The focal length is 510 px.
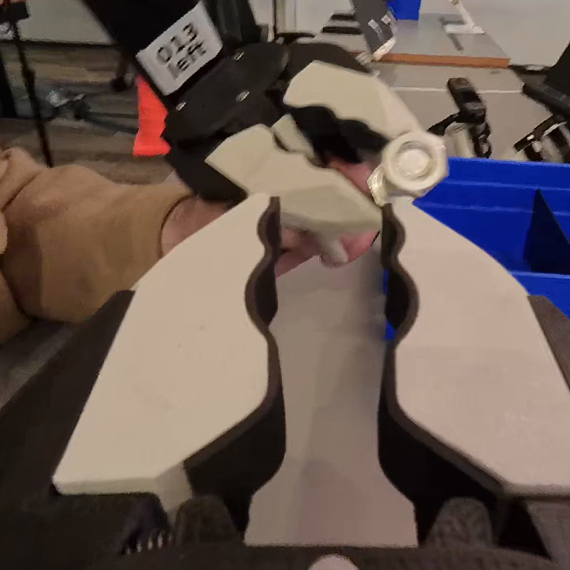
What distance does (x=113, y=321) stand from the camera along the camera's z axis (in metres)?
0.09

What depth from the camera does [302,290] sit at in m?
0.49

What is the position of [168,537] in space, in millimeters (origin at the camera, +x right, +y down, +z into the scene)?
(-14, 32, 72)

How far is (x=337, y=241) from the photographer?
201mm

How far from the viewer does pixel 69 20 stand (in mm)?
4754

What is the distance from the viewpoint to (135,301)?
0.313 ft

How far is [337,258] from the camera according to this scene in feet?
0.69

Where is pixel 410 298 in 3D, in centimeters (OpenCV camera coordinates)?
(2.4, 0.2, 9.3)

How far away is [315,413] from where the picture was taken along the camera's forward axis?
36.6 cm

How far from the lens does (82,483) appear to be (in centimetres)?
6.9

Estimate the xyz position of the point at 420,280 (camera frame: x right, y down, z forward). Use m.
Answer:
(0.027, -0.002, 0.096)

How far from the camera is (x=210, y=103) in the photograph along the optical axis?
0.24 metres
